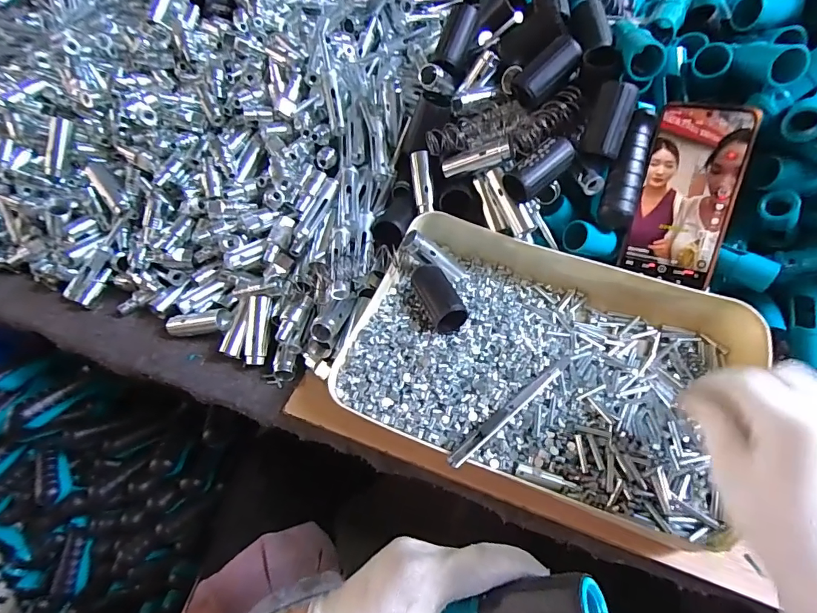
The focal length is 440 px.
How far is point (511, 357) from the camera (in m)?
0.36
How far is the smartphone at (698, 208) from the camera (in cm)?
40.0
